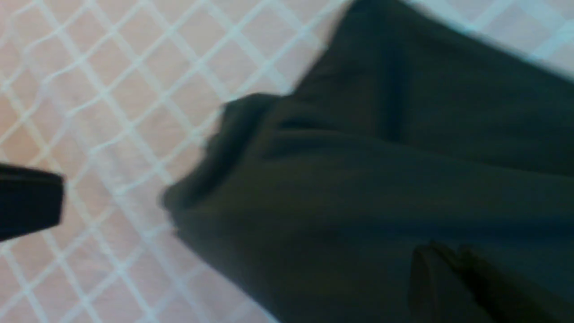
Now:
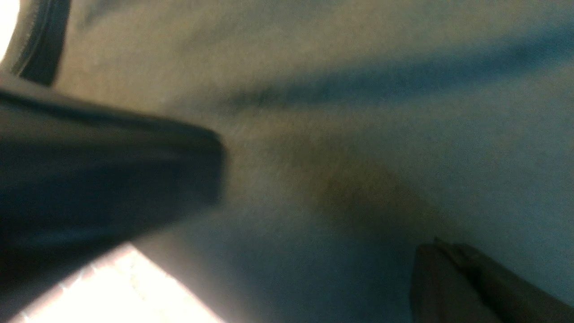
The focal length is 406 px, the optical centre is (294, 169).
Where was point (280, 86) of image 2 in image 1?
[427, 220]
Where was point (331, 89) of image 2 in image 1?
[466, 228]
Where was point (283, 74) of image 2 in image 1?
[430, 212]
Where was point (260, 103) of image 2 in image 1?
[410, 230]
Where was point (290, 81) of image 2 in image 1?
[435, 218]
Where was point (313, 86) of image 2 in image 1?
[453, 224]
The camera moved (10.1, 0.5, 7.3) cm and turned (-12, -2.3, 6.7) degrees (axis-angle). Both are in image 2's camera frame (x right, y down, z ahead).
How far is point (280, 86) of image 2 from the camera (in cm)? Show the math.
Same point in image 1: (427, 220)
Lens distortion: small
Corrected for the turn = (427, 220) rotated by (12, 2.3, -6.7) degrees = (445, 118)
Parallax in x = 445 − 280 = 165 px
Pixels from centre = 445 − 294 = 151 px
Depth = (focal length × move right − pixels from centre × move ahead) / parallax = (406 × 10.1 − 151 × 7.3) / 165 = (4100.6 − 1102.3) / 165 = 2998.3 / 165 = 18.2 cm
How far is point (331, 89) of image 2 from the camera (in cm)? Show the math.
Same point in image 1: (466, 228)
Lens distortion: small
Corrected for the turn = (466, 228) rotated by (12, 2.3, -6.7) degrees = (486, 121)
Parallax in x = 486 − 331 = 155 px
Pixels from centre = 486 − 294 = 192 px
Depth = (focal length × move right − pixels from centre × move ahead) / parallax = (406 × 10.1 − 192 × 7.3) / 155 = (4100.6 − 1401.6) / 155 = 2699 / 155 = 17.4 cm
